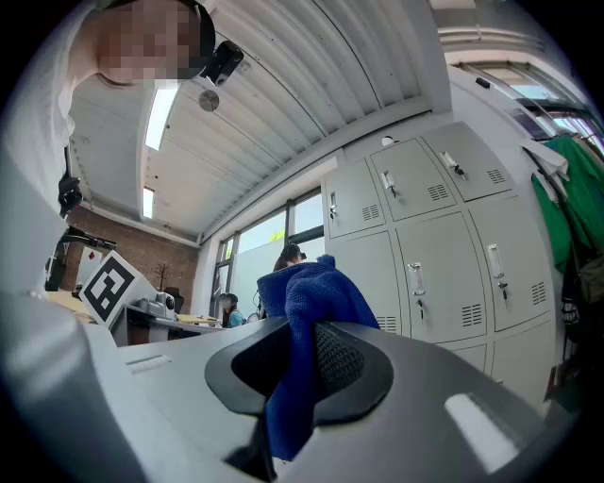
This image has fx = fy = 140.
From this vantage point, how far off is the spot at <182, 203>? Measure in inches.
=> approx. 92 in
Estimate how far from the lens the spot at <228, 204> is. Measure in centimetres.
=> approx. 255 cm
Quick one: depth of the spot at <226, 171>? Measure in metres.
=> approx. 1.85 m
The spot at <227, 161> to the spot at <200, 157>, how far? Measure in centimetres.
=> approx. 41 cm
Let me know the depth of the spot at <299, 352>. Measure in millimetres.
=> approx. 88 mm
